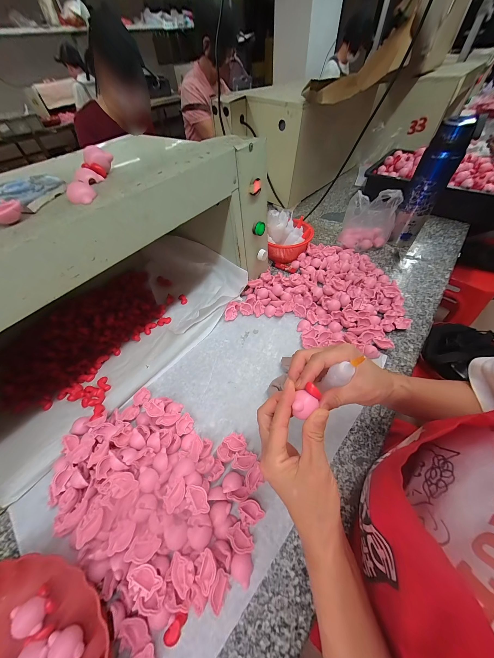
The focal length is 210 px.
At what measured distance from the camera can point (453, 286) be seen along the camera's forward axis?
899mm

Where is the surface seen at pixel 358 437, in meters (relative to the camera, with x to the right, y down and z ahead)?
(0.181, 0.176, 0.347)

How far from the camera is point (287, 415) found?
7.92 inches

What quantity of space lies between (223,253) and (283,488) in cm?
44.7

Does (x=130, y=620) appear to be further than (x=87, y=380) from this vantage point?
No

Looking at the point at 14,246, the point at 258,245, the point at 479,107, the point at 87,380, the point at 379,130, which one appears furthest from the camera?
the point at 479,107

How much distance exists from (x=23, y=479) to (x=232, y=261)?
0.516 m

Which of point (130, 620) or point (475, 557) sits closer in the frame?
point (475, 557)

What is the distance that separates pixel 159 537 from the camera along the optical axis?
0.267 metres

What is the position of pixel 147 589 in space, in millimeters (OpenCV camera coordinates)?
(-110, 288, 235)

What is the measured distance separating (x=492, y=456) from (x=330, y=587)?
166mm

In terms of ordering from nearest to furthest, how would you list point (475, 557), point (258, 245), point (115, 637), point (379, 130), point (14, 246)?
point (475, 557), point (14, 246), point (115, 637), point (258, 245), point (379, 130)

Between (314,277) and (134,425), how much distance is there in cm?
52.4

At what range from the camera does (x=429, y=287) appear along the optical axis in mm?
537

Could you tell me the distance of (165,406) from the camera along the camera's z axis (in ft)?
1.248

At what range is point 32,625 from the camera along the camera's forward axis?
9.31 inches

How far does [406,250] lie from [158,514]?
33.03 inches

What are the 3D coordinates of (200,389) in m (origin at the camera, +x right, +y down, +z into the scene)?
(-0.089, 0.117, 0.412)

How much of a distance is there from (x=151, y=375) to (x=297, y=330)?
32.3cm

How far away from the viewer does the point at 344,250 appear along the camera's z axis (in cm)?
62.5

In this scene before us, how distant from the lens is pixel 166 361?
0.441m

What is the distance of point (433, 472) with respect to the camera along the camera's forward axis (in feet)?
0.632

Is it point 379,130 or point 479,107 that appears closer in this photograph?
point 379,130
